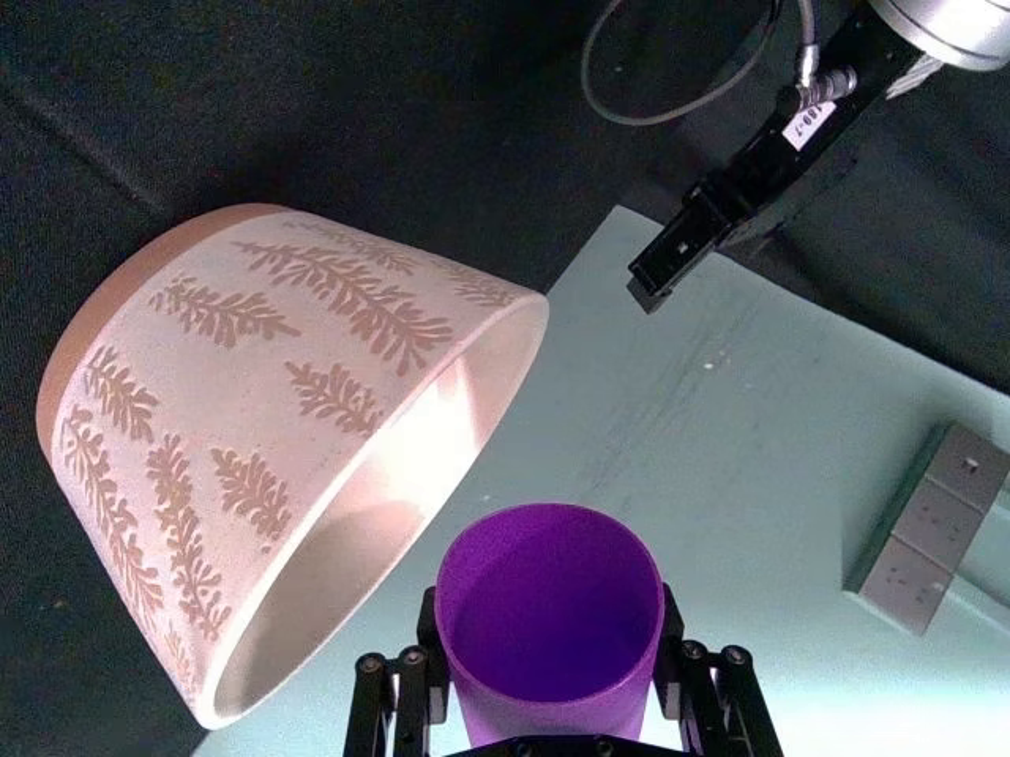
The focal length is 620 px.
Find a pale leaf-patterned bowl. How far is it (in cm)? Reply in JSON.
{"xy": [269, 415], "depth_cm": 11.2}
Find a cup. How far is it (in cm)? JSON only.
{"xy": [549, 619], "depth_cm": 16.7}
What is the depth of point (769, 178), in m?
0.242
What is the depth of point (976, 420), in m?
0.829
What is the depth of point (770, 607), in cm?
77.3
